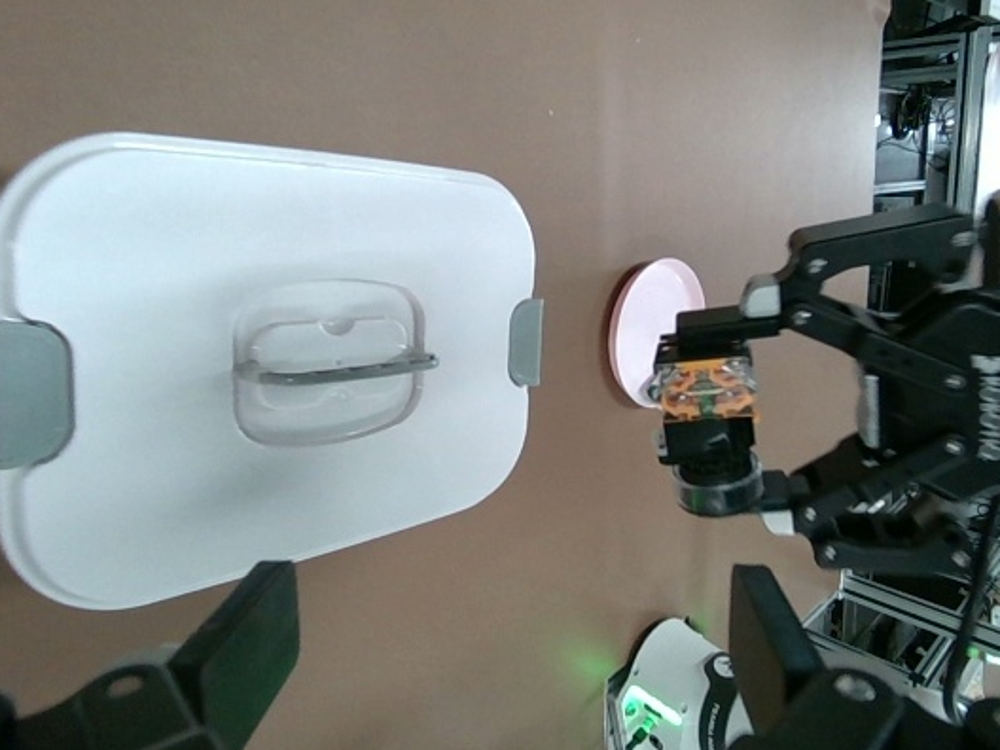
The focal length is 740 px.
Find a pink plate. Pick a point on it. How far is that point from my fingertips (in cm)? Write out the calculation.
Where the fingertips would meet: at (513, 603), depth ≈ 16.4 cm
Pink plate: at (663, 290), depth ≈ 90.0 cm
Ahead = object depth - fingertip depth = 90.0 - 16.4 = 73.6 cm
Right of the fingertips ≈ 13.8 cm
Down from the fingertips ≈ -10.6 cm
Distance = √(ahead² + right² + down²) = √(73.6² + 13.8² + (-10.6)²) = 75.6 cm
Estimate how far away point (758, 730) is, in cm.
11.9
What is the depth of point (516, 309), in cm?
52.8
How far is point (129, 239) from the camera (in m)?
0.344
